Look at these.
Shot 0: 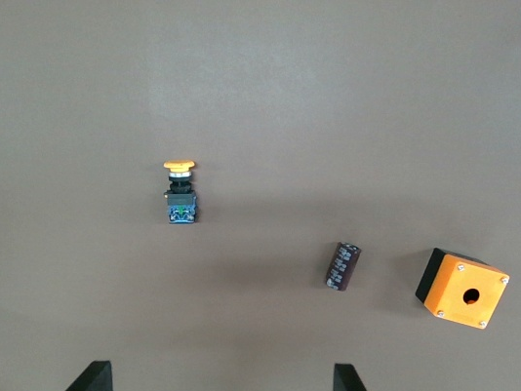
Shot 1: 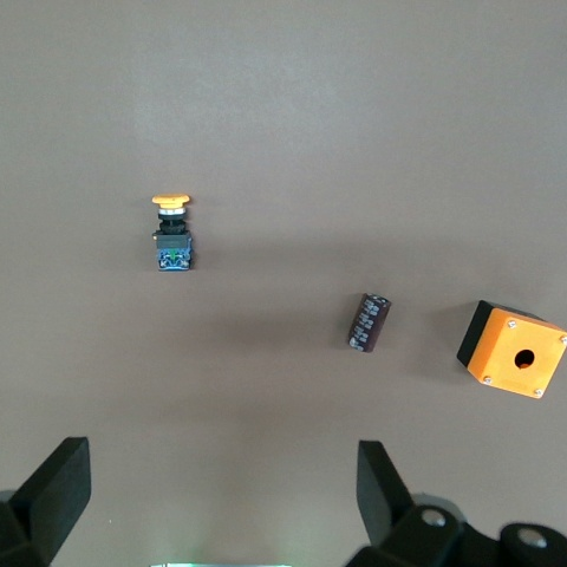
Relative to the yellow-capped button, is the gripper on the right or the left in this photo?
Right
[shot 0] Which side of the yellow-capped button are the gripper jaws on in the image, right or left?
Right
